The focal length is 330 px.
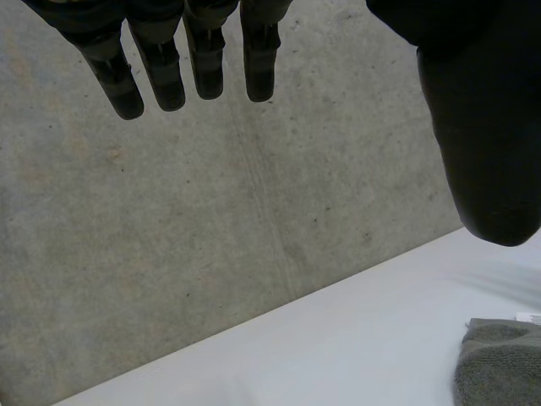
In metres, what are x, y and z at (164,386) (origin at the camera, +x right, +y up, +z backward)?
(-0.178, -0.302, -0.548)

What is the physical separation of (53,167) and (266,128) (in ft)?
1.348

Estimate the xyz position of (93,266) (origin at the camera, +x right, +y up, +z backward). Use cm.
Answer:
(-33.6, -11.4, -62.3)

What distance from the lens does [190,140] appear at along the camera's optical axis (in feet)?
2.170

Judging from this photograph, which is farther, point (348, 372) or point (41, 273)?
point (41, 273)

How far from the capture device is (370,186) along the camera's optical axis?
77.9 cm

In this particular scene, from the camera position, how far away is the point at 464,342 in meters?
0.432

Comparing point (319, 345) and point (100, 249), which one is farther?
point (100, 249)

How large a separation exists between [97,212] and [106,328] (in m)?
0.225

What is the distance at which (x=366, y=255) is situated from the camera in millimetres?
785

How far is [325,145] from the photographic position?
2.433 feet

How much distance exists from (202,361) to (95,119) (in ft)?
1.594

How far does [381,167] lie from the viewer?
78.5 centimetres

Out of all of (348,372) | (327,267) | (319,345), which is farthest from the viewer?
(327,267)

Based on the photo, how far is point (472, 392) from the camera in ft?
1.147

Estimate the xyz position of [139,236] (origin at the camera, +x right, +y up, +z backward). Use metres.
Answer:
(-0.257, -0.060, -0.643)

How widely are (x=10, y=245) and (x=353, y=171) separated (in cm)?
69.5

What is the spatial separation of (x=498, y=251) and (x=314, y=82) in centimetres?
52.9

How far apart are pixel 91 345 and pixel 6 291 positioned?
7.01 inches

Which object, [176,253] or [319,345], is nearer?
[319,345]

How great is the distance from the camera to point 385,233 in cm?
79.7

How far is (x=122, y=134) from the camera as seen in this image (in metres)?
0.626

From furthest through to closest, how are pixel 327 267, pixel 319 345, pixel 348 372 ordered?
1. pixel 327 267
2. pixel 319 345
3. pixel 348 372
